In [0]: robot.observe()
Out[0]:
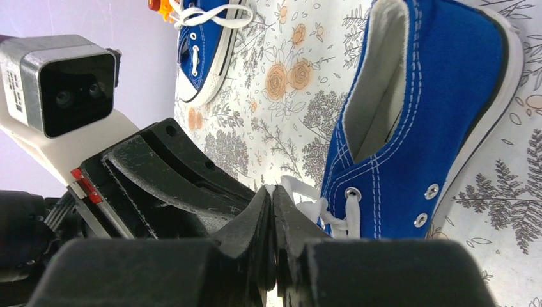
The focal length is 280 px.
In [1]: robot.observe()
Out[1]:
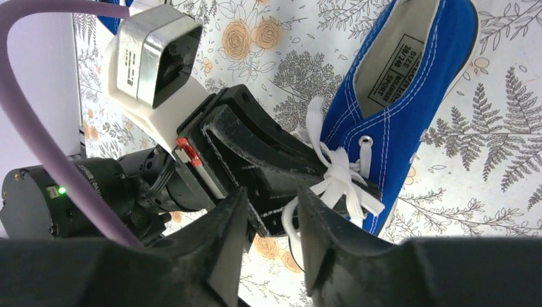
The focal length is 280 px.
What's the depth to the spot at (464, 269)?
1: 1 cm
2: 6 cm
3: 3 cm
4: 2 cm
3
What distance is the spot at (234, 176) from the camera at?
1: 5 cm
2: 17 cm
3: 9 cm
2
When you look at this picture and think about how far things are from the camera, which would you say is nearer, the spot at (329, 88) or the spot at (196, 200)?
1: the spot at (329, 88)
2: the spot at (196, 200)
2
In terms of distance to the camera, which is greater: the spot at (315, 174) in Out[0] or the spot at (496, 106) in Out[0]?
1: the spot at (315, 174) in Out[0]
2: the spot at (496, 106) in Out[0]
1
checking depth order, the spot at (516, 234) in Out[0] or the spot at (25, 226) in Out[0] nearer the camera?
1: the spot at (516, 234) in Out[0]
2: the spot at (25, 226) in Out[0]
1
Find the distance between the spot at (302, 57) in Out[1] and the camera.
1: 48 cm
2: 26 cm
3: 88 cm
2
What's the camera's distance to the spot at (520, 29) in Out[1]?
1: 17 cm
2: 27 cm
1
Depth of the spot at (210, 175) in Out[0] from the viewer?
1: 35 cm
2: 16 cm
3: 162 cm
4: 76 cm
2
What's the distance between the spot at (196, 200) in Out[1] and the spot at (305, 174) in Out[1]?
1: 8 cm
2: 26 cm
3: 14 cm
1
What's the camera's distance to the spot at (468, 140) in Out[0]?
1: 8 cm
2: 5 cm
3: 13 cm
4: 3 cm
3
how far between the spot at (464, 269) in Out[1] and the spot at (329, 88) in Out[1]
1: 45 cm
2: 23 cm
2
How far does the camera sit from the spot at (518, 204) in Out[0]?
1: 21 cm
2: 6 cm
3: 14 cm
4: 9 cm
3
